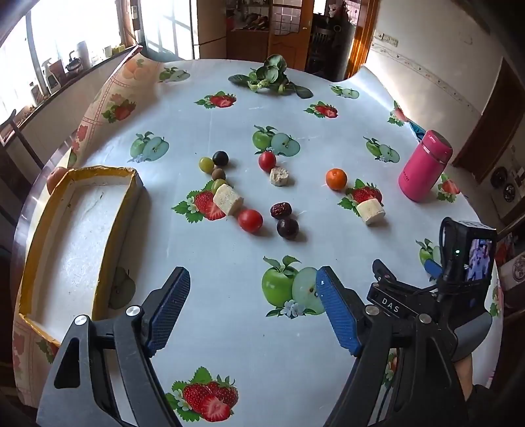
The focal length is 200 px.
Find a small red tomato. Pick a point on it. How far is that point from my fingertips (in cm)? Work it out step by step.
Where the fingertips would meet: at (252, 268), depth: about 13.1 cm
Small red tomato: at (250, 220), depth: about 25.6 cm
Forward = object depth - fingertip depth = 25.6 - 13.1 = 12.5 cm
Right of the fingertips: about -0.2 cm
Down from the fingertips: about -2.9 cm
Distance = sqrt(forward^2 + right^2 + down^2) = sqrt(12.5^2 + (-0.2)^2 + (-2.9)^2) = 12.8 cm
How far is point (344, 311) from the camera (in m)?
0.076
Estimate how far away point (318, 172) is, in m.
0.338
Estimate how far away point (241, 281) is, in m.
0.233
